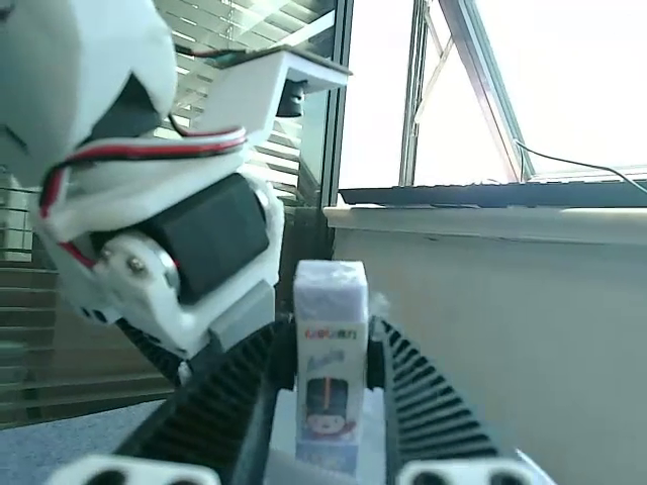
> Find the real distance, not the image one, between the spot at [177, 408] and the spot at [520, 322]. Report lengths in mm.
451 millimetres
> Is it the case that the spot at [35, 338] is closer to the camera than the eraser at [329, 369]? (yes/no)
no
> distance from camera to the spot at [177, 408] (mm)?
89 millimetres
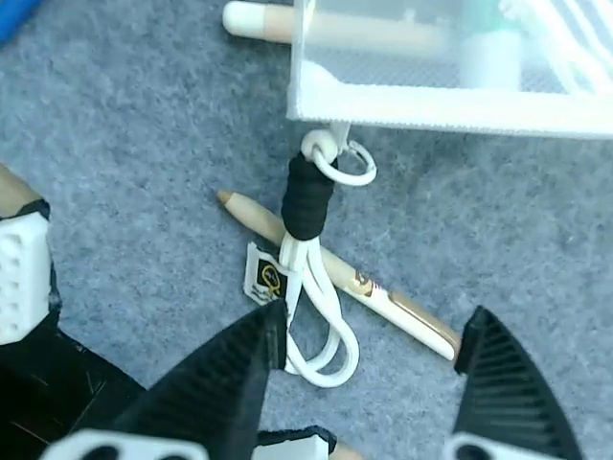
> Find the real distance, not the image one, between the spot at [158, 309] and the pencil at [402, 308]. Report lengths in mm.
112 millimetres
> distance from camera to the spot at [158, 309] (mm)?
202 millimetres
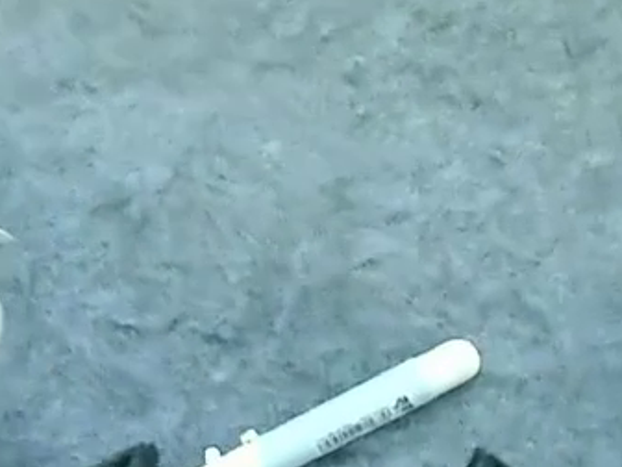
> Find the real distance, not the image one, between the white pen at [321, 434] and the spot at [73, 443]. Report lengths in mm.
75 millimetres
> distance from camera to the spot at [73, 443] (mm)?
234 millimetres
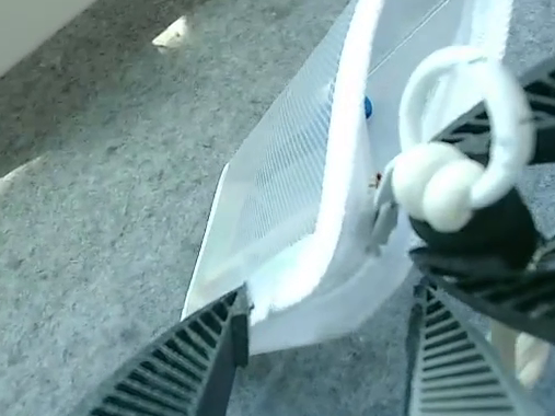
> Find the real distance, not the image one, between the spot at [485, 194] and the spot at [108, 335]. Report lengths in mm.
263 millimetres
> distance from camera to the spot at [71, 357] (mm)?
292 millimetres
